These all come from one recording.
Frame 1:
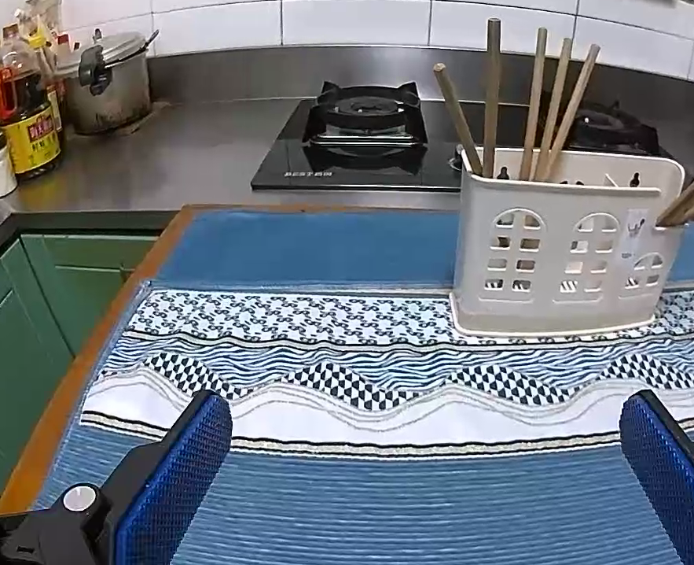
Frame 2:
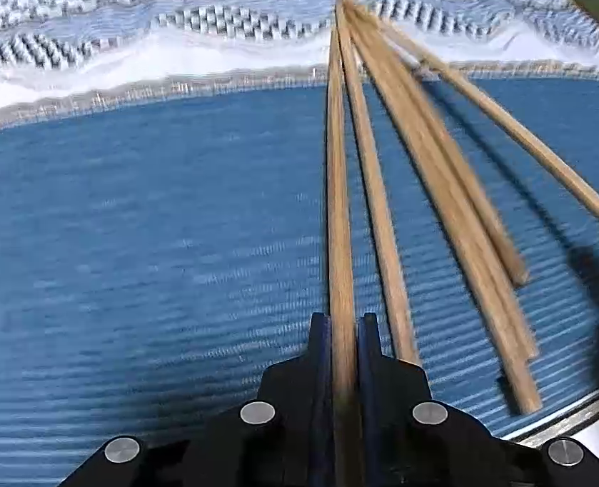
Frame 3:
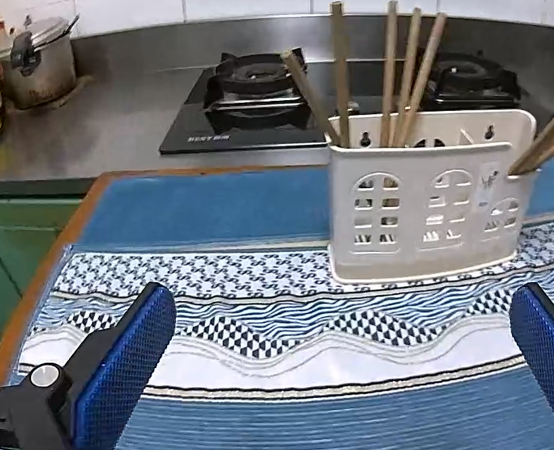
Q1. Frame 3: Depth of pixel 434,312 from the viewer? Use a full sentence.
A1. Pixel 434,312 is at a depth of 34.8 centimetres.

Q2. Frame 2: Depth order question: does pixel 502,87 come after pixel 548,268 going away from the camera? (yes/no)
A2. yes

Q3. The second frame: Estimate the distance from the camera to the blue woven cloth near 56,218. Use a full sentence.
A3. The distance from the camera to the blue woven cloth near 56,218 comes out to 15.7 centimetres.

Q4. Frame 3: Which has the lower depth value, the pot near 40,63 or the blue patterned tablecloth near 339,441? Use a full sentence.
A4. Looking at the pot near 40,63 and the blue patterned tablecloth near 339,441, what sits nearer the lens is the blue patterned tablecloth.

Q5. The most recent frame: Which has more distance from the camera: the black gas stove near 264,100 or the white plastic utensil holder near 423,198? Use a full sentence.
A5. Of the two, the white plastic utensil holder near 423,198 and the black gas stove near 264,100, the farther is the black gas stove.

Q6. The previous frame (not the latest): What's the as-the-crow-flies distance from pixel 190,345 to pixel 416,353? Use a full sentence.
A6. A straight line from pixel 190,345 to pixel 416,353 would be 7.5 centimetres long.

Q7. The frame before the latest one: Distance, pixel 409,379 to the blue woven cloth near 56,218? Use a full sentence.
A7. The blue woven cloth near 56,218 lies at a distance from pixel 409,379 of about 14.3 centimetres.

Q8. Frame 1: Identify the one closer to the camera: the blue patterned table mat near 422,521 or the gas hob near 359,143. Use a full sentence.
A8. Between the gas hob near 359,143 and the blue patterned table mat near 422,521, the nearer to the camera turns out to be the blue patterned table mat.

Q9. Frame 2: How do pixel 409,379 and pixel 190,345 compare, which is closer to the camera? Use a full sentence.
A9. In the comparison between pixel 409,379 and pixel 190,345, the closer to the camera is pixel 409,379.

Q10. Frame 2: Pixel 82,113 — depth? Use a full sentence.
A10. The range from the camera to pixel 82,113 is 18.8 centimetres.

